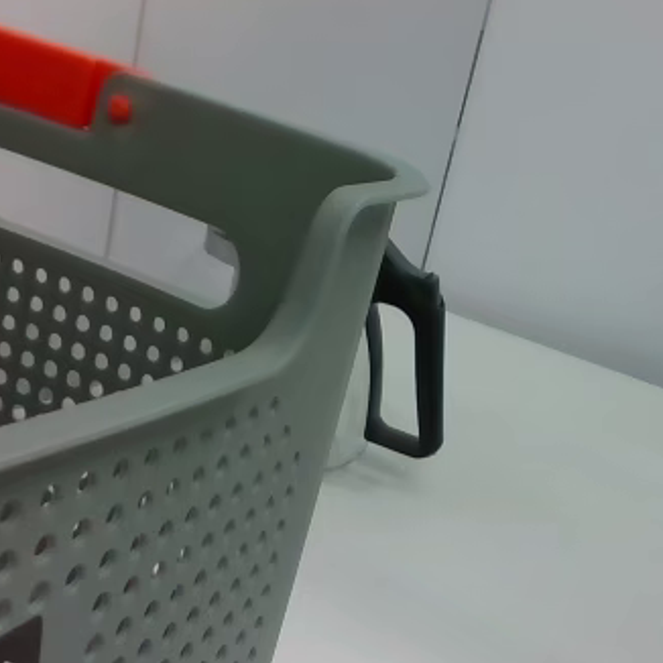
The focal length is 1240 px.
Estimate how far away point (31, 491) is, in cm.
22.0
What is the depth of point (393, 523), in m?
0.589
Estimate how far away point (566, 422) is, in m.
0.792
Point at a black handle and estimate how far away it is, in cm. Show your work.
Position in the image: (403, 287)
Endpoints: (405, 259), (405, 454)
Size in pixels = 454 - 259 = 195 px
True size ~ 10.0 cm
Distance from the camera = focal length * true size / size in pixels = 1240 * 10.0 / 195 = 63.6 cm
